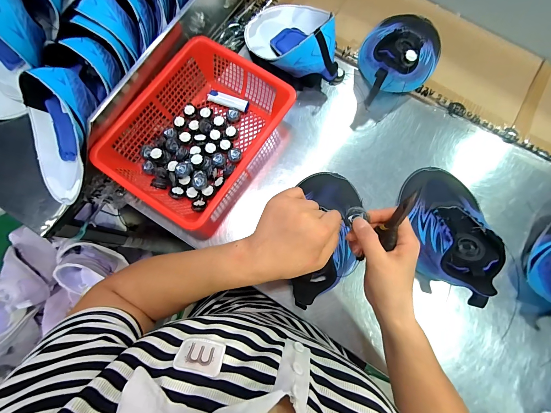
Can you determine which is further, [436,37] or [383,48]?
[436,37]

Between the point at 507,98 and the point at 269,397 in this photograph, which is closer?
the point at 269,397

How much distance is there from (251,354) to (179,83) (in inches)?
18.62

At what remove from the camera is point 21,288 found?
595 millimetres

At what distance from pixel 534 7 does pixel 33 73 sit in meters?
0.96

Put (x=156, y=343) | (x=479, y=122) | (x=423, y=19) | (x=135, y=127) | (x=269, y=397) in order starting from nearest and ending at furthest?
(x=269, y=397) < (x=156, y=343) < (x=135, y=127) < (x=479, y=122) < (x=423, y=19)

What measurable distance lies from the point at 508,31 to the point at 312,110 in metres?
0.52

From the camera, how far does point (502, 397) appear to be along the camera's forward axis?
39.3cm

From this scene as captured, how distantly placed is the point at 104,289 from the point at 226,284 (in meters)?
0.15

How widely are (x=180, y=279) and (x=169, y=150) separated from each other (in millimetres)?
268

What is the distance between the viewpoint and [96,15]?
0.42 metres

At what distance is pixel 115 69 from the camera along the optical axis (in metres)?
0.44

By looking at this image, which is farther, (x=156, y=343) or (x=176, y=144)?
(x=176, y=144)

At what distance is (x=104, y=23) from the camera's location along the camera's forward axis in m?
0.42

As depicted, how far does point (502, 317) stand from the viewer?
417 mm

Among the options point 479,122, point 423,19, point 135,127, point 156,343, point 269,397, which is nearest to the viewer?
point 269,397

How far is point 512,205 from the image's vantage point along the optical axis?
1.508ft

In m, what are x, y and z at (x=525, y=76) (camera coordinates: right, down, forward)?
(0.525, -0.273, 0.529)

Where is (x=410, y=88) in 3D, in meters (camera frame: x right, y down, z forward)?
(0.269, -0.234, 0.501)

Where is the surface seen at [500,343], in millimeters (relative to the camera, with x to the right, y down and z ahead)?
(366, 223, 410)

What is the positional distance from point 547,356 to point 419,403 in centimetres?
31.0

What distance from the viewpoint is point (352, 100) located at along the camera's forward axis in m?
0.52

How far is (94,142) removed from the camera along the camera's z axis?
1.346ft
